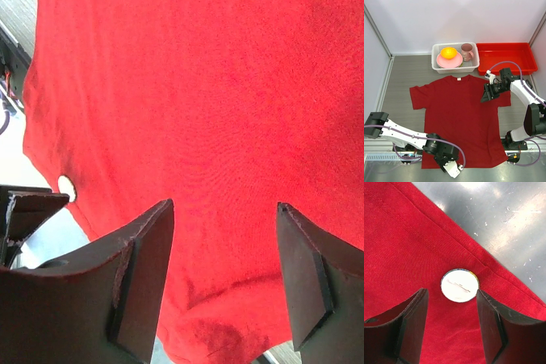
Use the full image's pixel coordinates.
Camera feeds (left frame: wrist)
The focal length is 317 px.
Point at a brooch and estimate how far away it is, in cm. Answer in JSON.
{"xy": [67, 188], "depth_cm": 47.8}
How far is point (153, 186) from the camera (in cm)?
35.4
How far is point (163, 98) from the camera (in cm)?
30.3
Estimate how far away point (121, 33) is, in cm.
31.2
